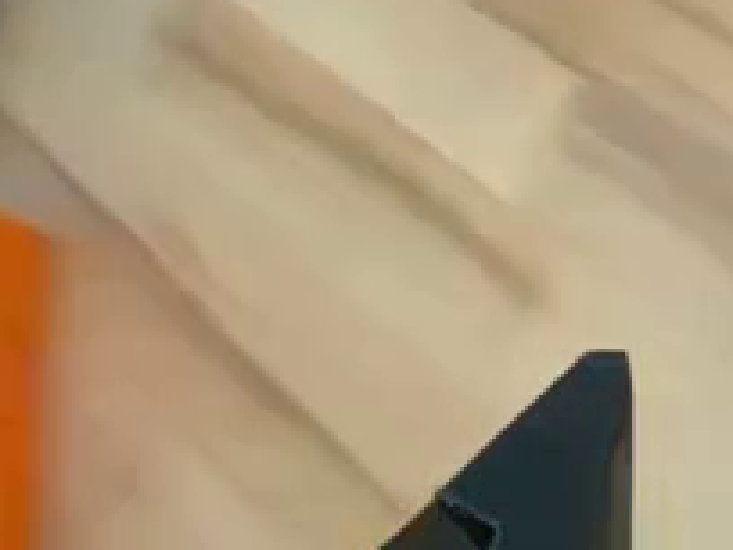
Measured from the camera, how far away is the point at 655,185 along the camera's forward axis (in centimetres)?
30.6

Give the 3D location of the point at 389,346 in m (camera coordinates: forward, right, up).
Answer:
(0.363, 0.009, -0.021)

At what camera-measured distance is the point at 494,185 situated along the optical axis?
1.121ft

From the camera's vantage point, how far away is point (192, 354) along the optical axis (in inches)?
16.58

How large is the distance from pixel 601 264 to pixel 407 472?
88mm

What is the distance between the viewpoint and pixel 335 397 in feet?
1.232

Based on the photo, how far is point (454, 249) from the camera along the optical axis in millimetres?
349

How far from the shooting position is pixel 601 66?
1.051ft

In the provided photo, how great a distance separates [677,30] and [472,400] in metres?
0.120

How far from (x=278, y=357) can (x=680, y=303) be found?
146 millimetres

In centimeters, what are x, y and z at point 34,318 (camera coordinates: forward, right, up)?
(46.8, -11.8, -1.5)

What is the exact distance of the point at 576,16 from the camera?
0.327 metres

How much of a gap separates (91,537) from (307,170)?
156 mm

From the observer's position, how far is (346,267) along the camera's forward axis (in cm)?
37.7

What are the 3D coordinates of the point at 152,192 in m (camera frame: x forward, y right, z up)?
(0.442, -0.073, 0.030)

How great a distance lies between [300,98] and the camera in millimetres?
398
